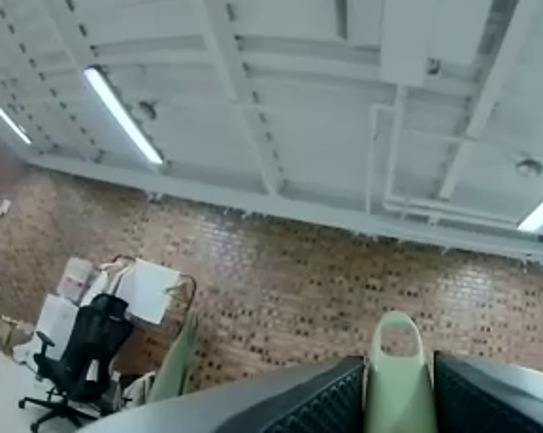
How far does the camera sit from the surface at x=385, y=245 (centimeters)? roughly 269.4 centimeters
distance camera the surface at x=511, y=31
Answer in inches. roughly 36.4 inches
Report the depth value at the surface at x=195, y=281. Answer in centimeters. roughly 267.6 centimeters
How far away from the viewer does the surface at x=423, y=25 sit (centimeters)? roughly 104.8 centimeters
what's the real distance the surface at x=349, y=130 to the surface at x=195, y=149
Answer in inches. roughly 76.0 inches
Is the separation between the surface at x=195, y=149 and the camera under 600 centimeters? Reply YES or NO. YES
